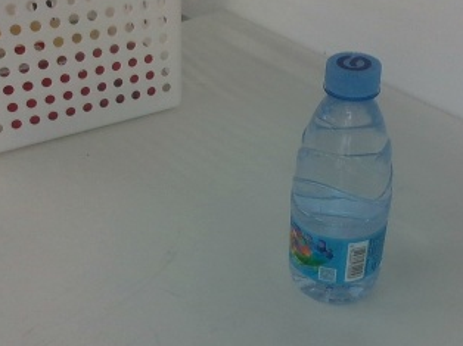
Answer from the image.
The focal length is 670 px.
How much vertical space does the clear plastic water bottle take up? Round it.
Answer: about 17 centimeters
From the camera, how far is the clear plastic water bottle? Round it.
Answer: about 39 centimeters
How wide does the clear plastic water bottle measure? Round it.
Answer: about 6 centimeters
